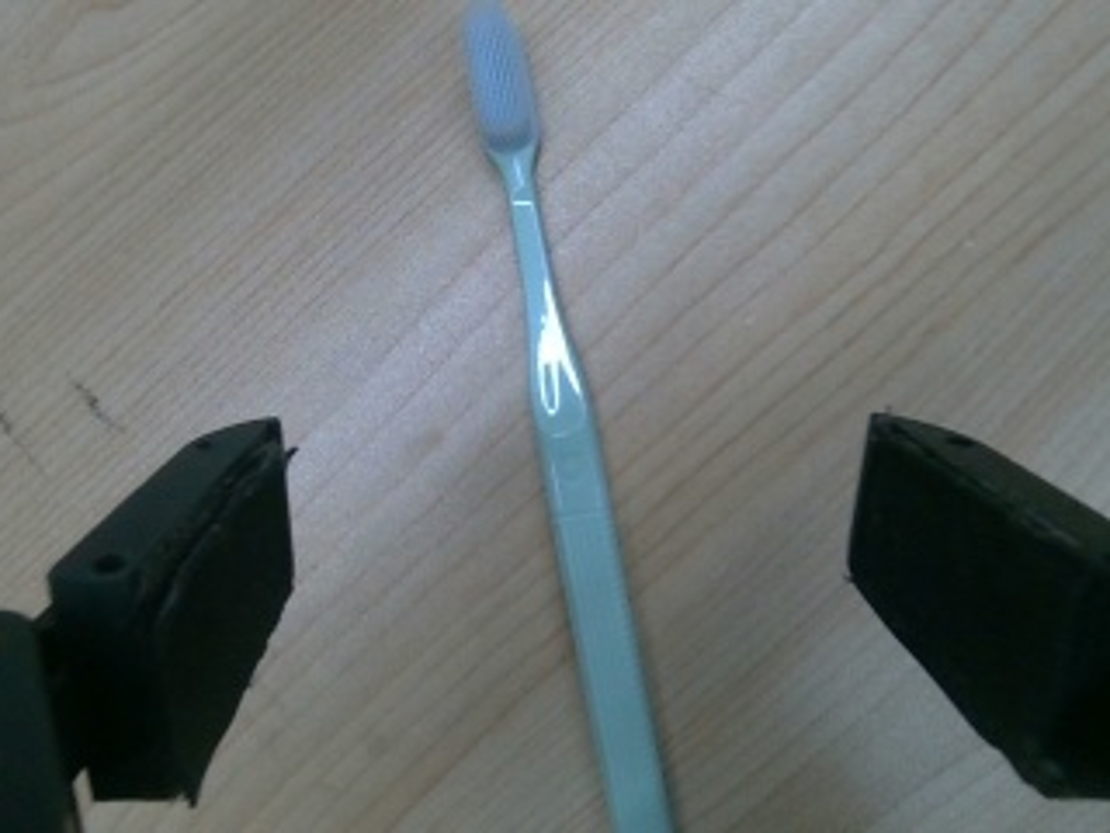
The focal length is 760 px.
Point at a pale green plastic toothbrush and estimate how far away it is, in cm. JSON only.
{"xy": [570, 452], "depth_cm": 15.8}
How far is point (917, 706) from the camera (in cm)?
15.4
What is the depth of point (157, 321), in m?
0.173
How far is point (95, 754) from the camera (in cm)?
6.8
